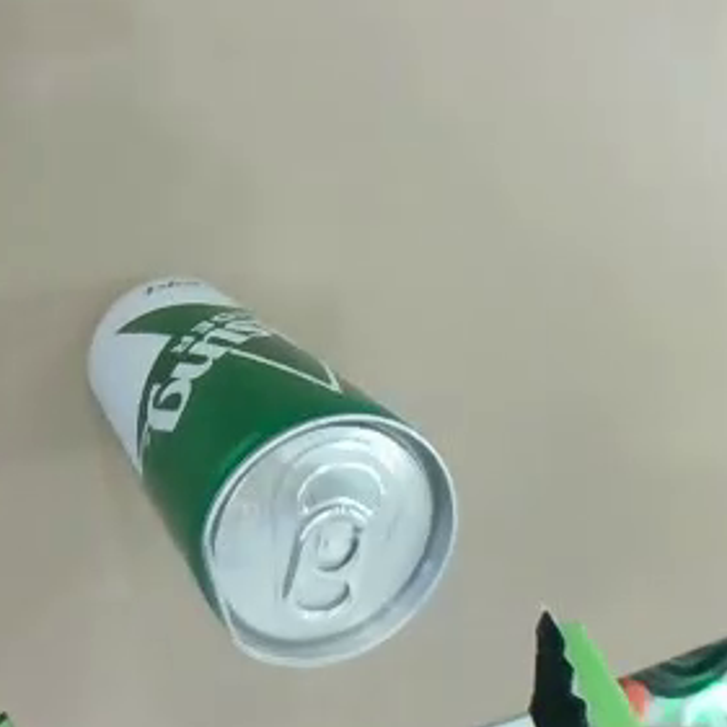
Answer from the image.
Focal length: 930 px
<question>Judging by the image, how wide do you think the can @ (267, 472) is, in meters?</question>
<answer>0.05 meters.</answer>
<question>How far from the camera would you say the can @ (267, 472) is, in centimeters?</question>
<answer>16 centimeters.</answer>
